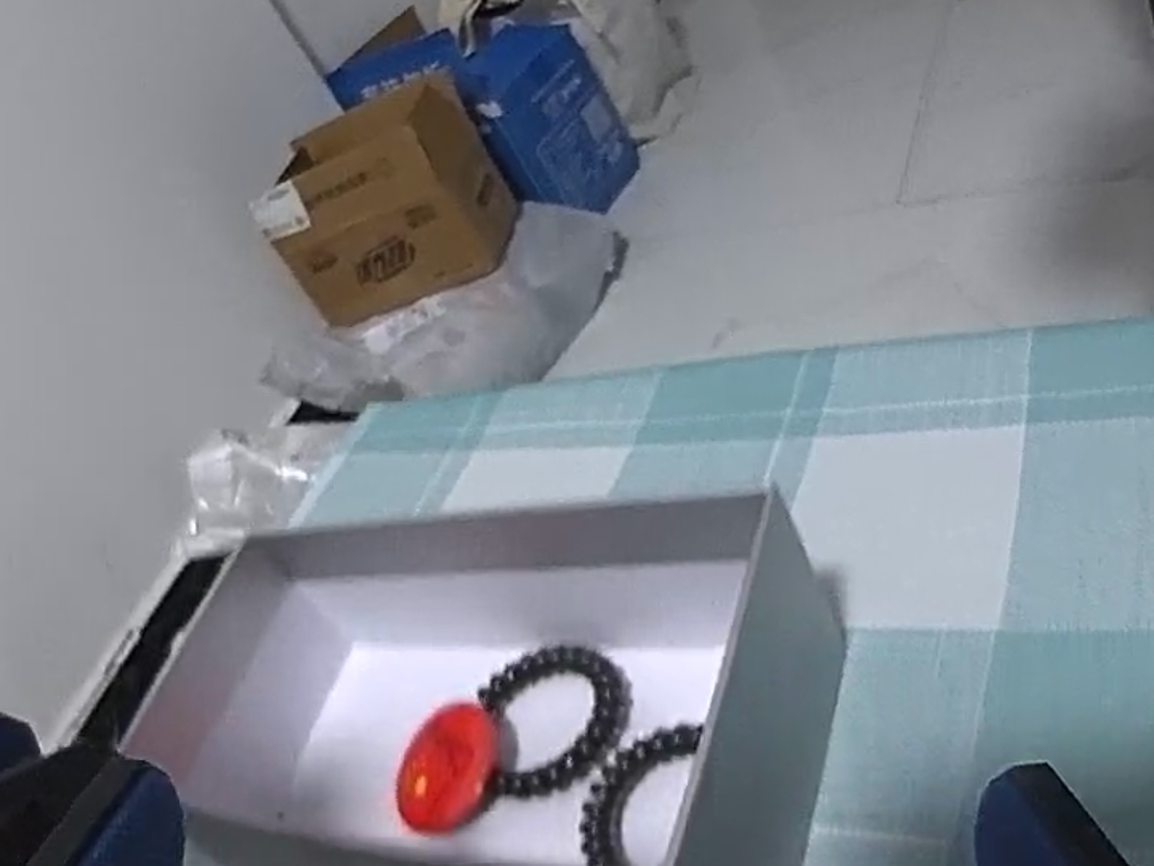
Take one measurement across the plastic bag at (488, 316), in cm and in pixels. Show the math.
True span ≈ 44.0 cm
Opposite edges: (332, 408), (619, 240)
Apparent span = √((619 − 332)² + (408 − 240)²) = 333 px
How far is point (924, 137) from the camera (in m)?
1.24
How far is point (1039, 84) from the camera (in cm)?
122.0
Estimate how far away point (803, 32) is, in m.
1.68
